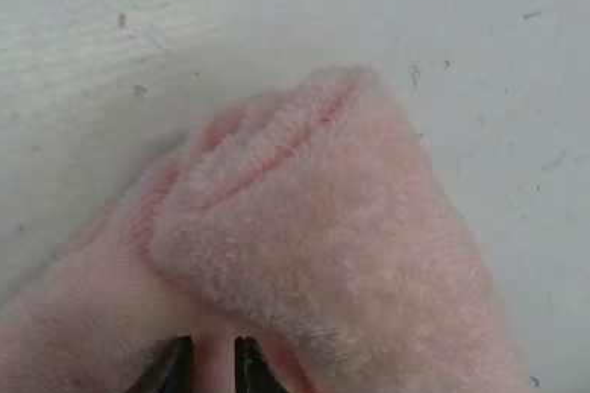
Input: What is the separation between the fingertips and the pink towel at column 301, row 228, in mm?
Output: 41
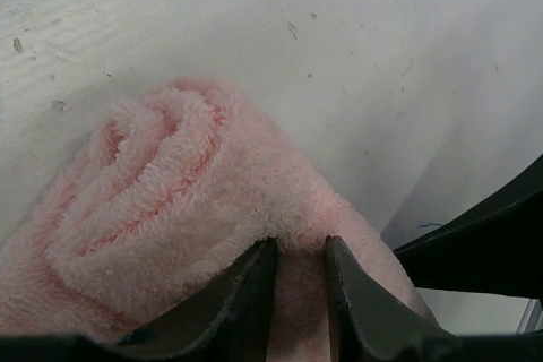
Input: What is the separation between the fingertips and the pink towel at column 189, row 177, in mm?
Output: 45
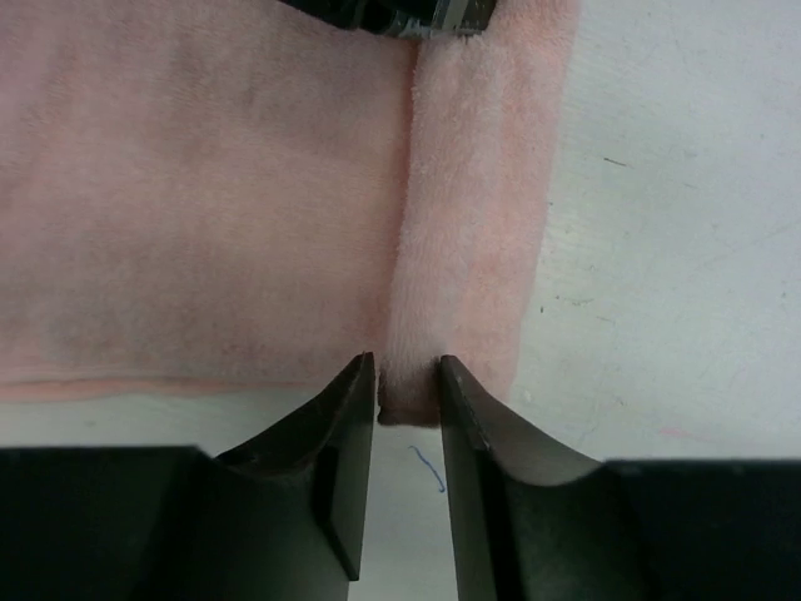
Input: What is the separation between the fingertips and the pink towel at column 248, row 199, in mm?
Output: 89
